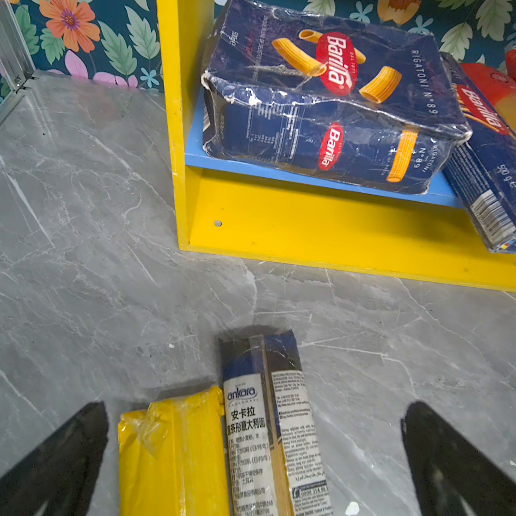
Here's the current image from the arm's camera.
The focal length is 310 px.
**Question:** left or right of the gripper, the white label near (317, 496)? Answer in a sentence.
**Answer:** Relative to the end effector, the white label near (317, 496) falls on the right.

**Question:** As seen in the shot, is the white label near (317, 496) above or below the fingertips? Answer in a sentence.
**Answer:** In the shot, the white label near (317, 496) is below the fingertips.

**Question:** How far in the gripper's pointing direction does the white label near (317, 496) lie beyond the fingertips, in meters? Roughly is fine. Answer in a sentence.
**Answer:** Counting only the direction the gripper points, the white label near (317, 496) is ahead of the jaw tips by 0.07 meters.

